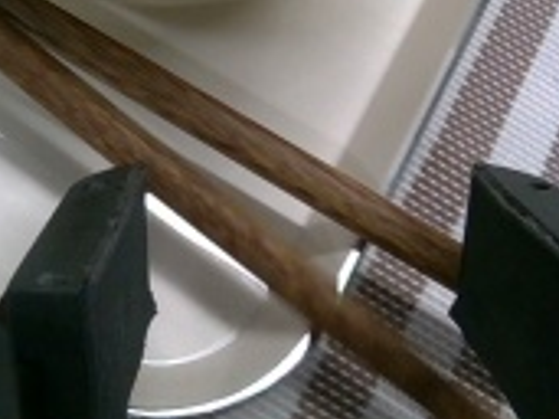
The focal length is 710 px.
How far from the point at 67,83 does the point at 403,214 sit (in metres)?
0.06

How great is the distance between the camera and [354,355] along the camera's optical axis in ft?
0.41

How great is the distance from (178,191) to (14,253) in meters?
0.03

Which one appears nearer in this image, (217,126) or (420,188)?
(217,126)

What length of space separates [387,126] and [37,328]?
86 mm

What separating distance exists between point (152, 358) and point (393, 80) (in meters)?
0.07

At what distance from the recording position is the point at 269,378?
10.9cm

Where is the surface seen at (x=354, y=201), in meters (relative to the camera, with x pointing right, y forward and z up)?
(0.012, 0.117, 0.001)

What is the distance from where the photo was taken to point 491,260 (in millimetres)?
93

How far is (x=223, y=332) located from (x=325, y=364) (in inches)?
0.77

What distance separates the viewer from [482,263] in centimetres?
9.6

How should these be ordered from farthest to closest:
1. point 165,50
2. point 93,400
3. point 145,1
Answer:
point 165,50 → point 145,1 → point 93,400

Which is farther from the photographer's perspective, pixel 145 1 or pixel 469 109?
pixel 469 109

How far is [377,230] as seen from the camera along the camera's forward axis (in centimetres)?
11.1

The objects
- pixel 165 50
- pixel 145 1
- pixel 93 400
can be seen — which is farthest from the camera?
pixel 165 50

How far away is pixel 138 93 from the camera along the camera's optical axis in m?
0.12

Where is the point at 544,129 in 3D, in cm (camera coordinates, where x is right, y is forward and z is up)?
(5.6, 15.2, 1.7)

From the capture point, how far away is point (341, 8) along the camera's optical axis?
14.5cm

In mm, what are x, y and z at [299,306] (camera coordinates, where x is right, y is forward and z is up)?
(3, 122, -16)

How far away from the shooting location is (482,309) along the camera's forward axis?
9.6cm

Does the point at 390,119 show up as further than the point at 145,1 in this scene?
Yes

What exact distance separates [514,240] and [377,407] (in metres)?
0.05

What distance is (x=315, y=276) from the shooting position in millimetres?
123
